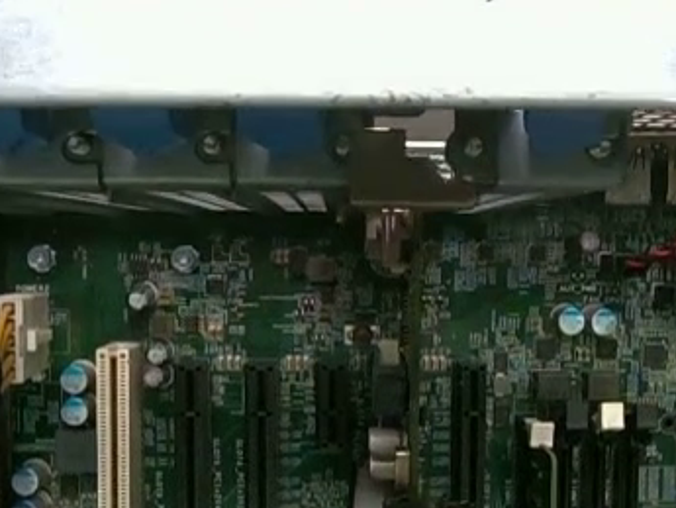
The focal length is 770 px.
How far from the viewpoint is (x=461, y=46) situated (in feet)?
0.260

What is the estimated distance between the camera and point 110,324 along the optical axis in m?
0.228

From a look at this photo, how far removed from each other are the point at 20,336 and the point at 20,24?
0.143 m

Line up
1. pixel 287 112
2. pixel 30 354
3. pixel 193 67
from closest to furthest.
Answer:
pixel 193 67 < pixel 287 112 < pixel 30 354

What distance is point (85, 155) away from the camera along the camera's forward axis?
0.394ft

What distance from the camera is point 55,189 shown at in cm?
13.2

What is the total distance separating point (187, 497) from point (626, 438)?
0.129 meters

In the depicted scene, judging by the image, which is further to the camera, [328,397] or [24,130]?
[328,397]

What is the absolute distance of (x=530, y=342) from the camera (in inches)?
8.94

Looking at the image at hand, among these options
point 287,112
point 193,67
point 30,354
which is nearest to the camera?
point 193,67

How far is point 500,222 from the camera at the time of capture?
0.745ft

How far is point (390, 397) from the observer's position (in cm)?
21.7

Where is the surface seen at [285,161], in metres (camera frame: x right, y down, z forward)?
(-0.008, -0.014, 0.119)

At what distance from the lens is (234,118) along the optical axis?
118 millimetres

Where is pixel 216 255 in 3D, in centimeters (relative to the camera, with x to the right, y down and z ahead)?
(-3.5, 0.1, 22.8)

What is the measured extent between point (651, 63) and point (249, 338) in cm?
16.6

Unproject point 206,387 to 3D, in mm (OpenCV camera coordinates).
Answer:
(-37, 38, 223)

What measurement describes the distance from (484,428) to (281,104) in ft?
0.542

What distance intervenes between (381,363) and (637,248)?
0.084 meters

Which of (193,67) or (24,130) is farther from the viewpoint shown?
(24,130)

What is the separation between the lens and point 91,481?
22.8 cm

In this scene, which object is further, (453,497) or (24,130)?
(453,497)
